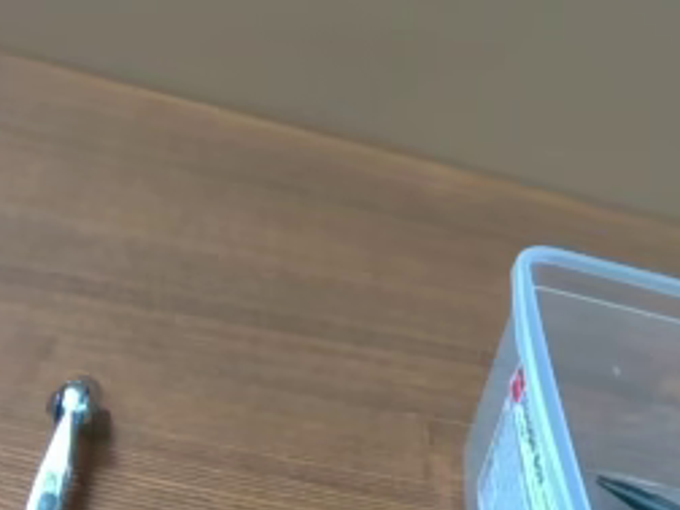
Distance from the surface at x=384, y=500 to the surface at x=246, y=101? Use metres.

0.351 metres

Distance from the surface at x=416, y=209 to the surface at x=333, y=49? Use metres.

0.126 metres

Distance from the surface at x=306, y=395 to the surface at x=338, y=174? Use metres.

0.226 metres

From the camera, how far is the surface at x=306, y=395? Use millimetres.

381 millimetres

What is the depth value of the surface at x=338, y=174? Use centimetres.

57.7 centimetres

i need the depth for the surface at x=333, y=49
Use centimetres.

59.2 centimetres

